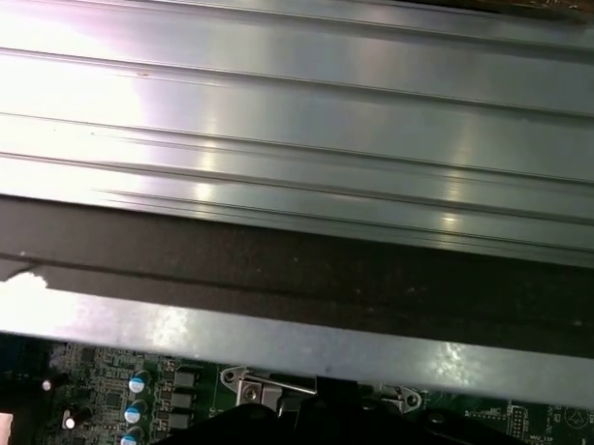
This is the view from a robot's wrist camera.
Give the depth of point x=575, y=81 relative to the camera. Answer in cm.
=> 22.8
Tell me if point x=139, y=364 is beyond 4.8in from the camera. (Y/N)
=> Y.
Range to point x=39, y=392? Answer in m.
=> 0.186
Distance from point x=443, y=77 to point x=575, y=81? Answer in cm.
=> 7.8
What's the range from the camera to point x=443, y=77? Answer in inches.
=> 9.0
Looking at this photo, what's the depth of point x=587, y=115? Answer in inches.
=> 9.0
